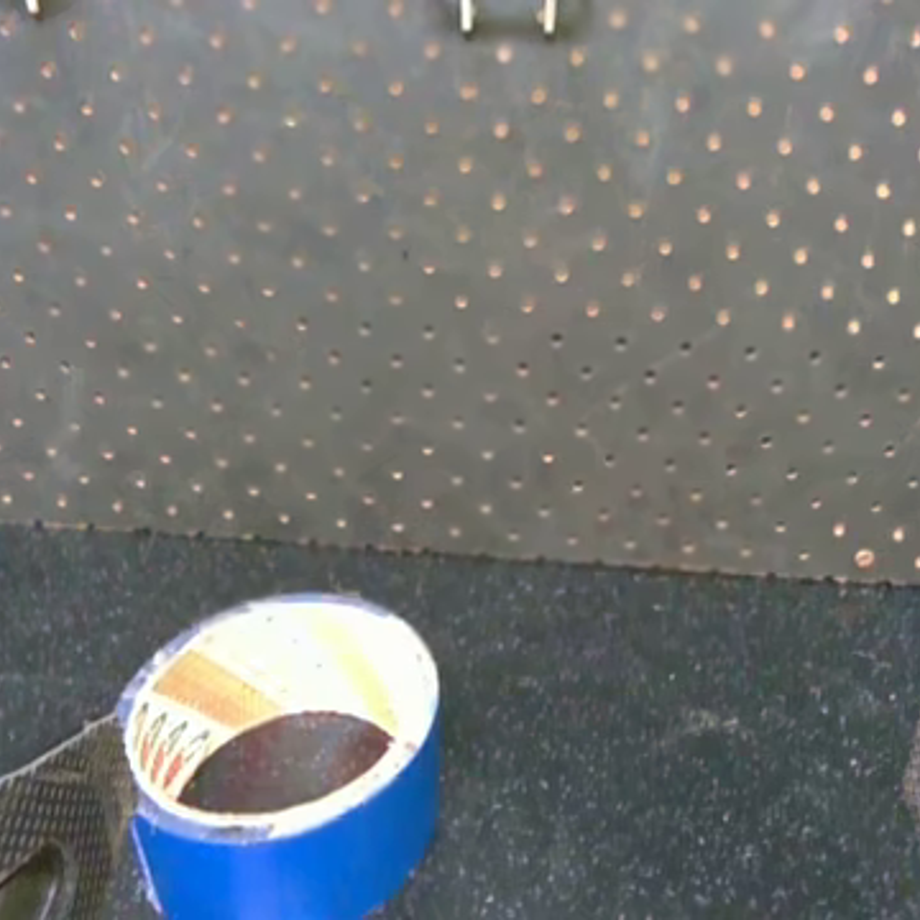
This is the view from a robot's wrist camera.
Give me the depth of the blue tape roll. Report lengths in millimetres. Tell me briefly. It's 213 millimeters away.
